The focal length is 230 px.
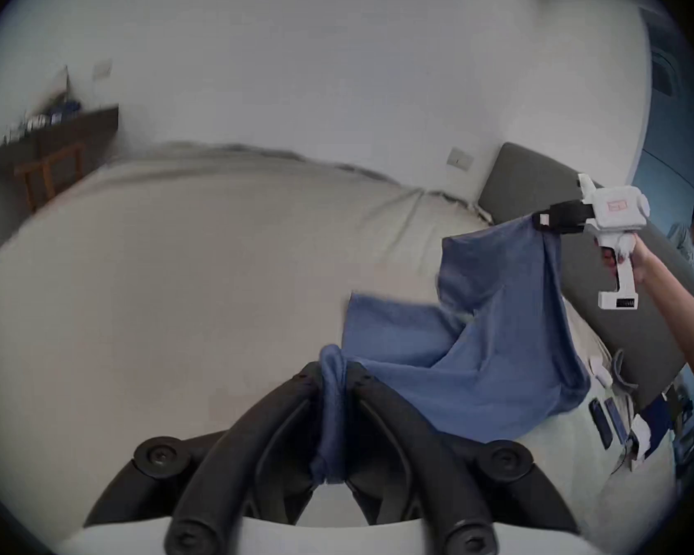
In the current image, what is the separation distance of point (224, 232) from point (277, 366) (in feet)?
1.04

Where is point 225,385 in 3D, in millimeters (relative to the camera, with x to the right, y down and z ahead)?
(-139, 128, 231)

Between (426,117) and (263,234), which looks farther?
(426,117)

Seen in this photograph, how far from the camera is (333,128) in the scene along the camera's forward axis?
98.7 cm

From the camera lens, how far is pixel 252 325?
12.07 inches

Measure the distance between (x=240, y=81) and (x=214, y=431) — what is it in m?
1.25

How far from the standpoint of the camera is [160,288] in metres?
0.29

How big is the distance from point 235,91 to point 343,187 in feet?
2.38

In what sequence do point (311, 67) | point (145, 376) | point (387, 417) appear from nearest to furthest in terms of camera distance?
point (387, 417) < point (145, 376) < point (311, 67)

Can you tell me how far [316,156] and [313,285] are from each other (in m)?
0.91

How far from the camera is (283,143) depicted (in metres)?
1.00

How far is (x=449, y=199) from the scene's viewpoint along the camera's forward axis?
1.32 meters

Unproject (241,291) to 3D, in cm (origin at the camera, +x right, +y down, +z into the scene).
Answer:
(-16.6, 2.4, 34.4)

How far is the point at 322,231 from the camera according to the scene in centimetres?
55.8

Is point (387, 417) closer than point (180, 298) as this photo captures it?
Yes

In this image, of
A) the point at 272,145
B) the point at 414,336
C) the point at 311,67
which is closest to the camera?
the point at 414,336

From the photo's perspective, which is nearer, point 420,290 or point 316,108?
point 420,290

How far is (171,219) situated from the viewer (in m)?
0.42

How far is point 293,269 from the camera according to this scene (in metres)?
0.42

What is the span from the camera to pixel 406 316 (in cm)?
39.8

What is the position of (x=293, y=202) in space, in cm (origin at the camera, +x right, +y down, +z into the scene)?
(-15.4, -21.4, 63.6)

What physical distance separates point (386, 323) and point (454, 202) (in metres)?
1.24

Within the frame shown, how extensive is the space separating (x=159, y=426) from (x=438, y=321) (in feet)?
1.46
